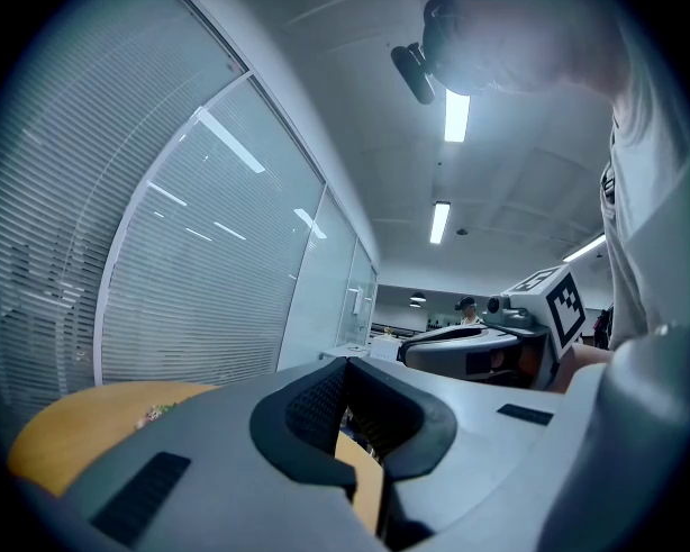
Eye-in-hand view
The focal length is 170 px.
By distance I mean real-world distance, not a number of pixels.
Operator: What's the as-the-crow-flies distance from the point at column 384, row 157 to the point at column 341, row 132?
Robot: The point at column 384, row 157 and the point at column 341, row 132 are 0.87 m apart.
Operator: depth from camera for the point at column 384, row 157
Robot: The z-distance from the camera to the point at column 384, row 157 is 2.32 m.
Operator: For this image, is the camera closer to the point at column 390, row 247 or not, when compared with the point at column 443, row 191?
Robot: no
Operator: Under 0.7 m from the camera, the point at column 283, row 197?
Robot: no
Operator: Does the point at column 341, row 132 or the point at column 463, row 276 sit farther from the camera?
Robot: Of the point at column 341, row 132 and the point at column 463, row 276, the more distant from the viewpoint is the point at column 463, row 276.
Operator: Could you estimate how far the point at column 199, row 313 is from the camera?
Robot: The depth of the point at column 199, row 313 is 0.68 m.
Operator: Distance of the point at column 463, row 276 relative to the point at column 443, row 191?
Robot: A string stretched from the point at column 443, row 191 to the point at column 463, row 276 would measure 2.28 m.
